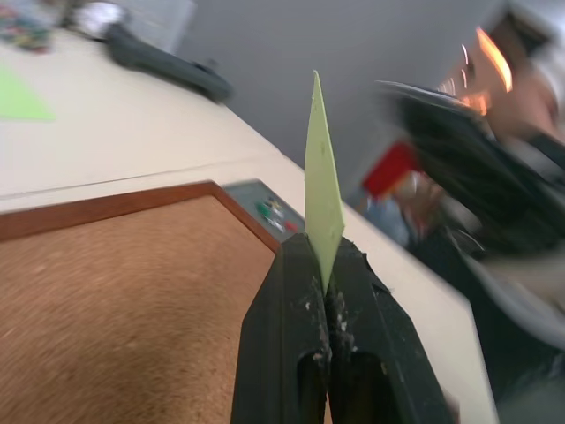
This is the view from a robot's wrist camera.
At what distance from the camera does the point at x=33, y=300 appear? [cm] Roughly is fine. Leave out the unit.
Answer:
16
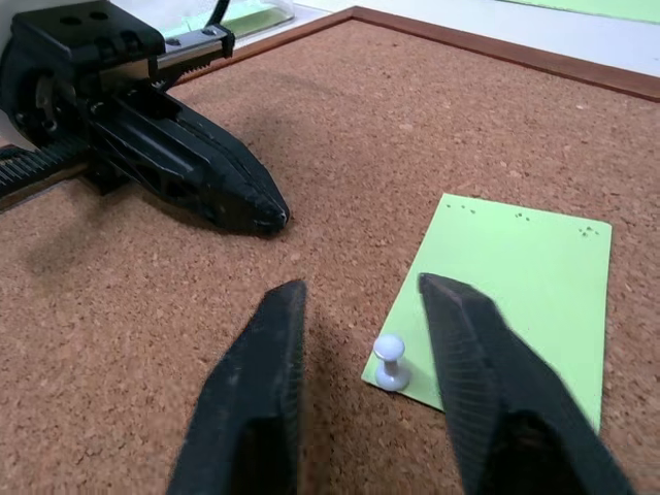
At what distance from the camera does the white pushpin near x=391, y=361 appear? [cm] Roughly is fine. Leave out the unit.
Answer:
9
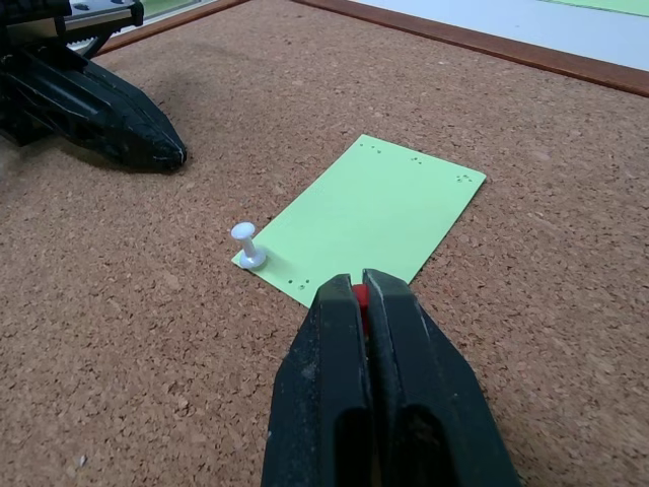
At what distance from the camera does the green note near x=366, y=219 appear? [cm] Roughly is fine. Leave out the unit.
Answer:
13
